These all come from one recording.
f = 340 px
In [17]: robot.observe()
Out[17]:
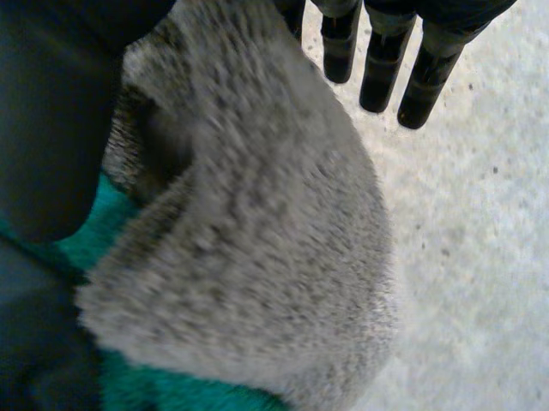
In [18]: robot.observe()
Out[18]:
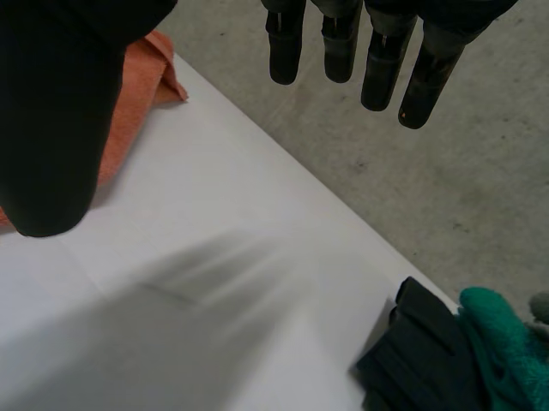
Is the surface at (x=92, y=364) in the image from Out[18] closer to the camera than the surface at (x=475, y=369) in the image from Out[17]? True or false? True
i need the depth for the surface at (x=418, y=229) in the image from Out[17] About 50.9 centimetres
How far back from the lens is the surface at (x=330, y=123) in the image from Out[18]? About 66.9 centimetres
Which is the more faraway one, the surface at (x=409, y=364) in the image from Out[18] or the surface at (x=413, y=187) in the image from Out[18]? The surface at (x=413, y=187) in the image from Out[18]
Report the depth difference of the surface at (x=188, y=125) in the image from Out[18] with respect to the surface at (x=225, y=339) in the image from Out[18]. About 24.4 centimetres
